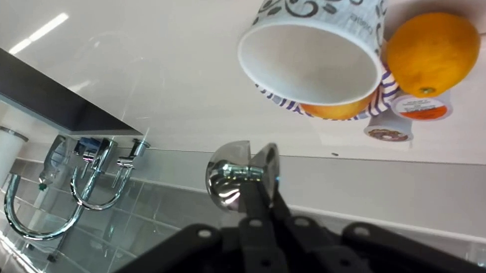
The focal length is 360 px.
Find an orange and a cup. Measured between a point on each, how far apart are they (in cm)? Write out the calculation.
Orange: at (435, 42), depth ~ 26.8 cm
Cup: at (312, 42), depth ~ 24.8 cm
Difference across the image ~ 9.8 cm
Depth difference = 26.8 - 24.8 = 2.0 cm
Distance = sqrt(difference across the image**2 + depth difference**2) = sqrt(9.8**2 + 2.0**2) = 10.0 cm
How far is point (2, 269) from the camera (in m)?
1.388
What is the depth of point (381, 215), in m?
0.538
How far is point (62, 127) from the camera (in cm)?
102.0
